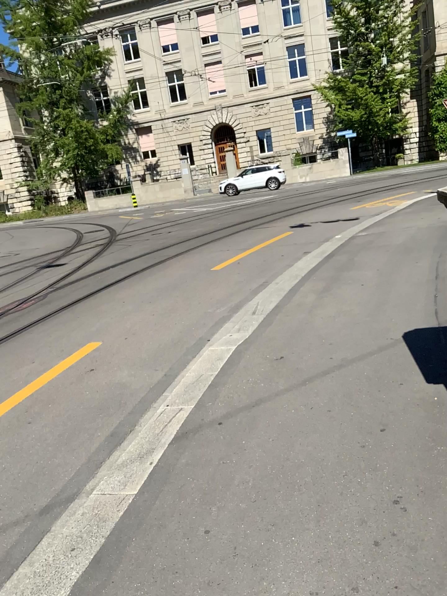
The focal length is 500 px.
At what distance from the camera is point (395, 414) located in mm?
2533

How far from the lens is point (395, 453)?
2.22 m

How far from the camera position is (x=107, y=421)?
3082 mm

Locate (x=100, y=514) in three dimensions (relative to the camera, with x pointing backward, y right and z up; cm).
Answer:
(-221, -55, -97)

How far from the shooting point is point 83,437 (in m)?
2.99

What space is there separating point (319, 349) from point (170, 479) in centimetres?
164

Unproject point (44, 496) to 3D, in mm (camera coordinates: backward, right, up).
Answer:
(-2551, -927, -1027)

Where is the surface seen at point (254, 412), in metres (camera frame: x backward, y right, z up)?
(-2.83, 0.17, -0.66)

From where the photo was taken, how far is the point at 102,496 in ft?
7.70

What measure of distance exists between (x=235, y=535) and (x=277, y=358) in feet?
5.60

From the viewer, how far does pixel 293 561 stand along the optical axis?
5.74 feet

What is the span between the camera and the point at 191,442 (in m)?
2.65

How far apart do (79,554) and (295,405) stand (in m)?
1.36

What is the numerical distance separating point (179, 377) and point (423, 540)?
2.01 m

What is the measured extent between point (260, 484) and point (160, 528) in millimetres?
468

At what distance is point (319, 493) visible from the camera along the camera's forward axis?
2066mm

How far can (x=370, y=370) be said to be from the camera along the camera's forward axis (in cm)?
310
